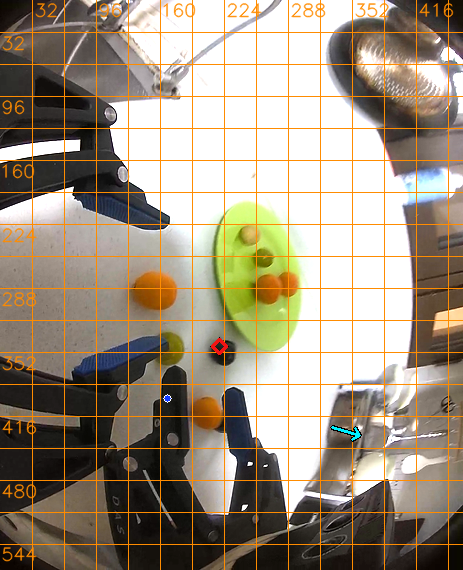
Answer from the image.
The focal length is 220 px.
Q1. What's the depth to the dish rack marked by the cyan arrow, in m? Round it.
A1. 0.44 m

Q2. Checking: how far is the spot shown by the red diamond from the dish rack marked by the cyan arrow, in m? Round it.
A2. 0.61 m

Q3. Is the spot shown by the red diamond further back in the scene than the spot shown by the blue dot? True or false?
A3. true

